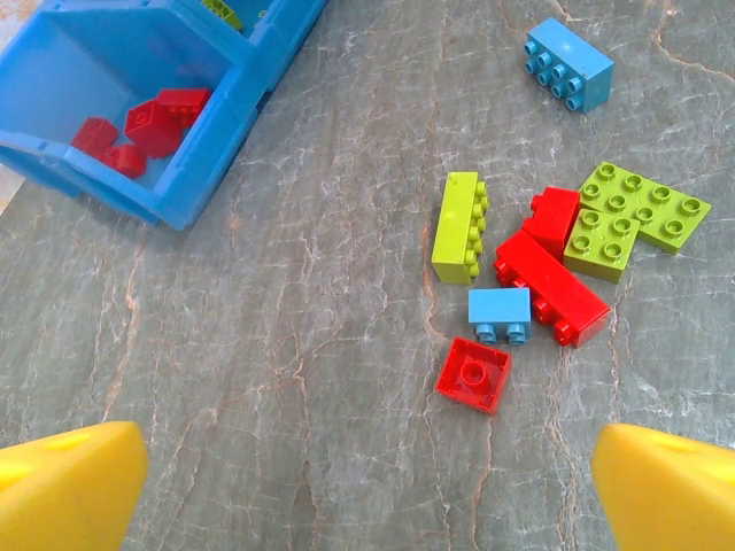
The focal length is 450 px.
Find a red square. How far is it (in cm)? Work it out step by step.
Location: (476, 372)
Opposite edges: (464, 403), (485, 346)
Size in the image = sqrt((485 - 464)^2 + (403 - 346)^2) = 61 px
True size ≈ 3.3 cm
Depth = focal length * true size / size in the image = 450 * 3.3 / 61 = 24.3 cm
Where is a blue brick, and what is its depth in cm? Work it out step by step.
Location: (563, 62)
Opposite edges: (528, 35), (607, 98)
Size in the image = sqrt((607 - 528)^2 + (98 - 35)^2) = 101 px
True size ≈ 7.0 cm
Depth = focal length * true size / size in the image = 450 * 7.0 / 101 = 31.2 cm
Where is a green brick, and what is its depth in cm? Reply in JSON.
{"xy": [670, 215], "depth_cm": 25.1}
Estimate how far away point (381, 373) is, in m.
0.282
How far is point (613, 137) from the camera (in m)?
0.291
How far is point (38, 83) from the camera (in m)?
0.444
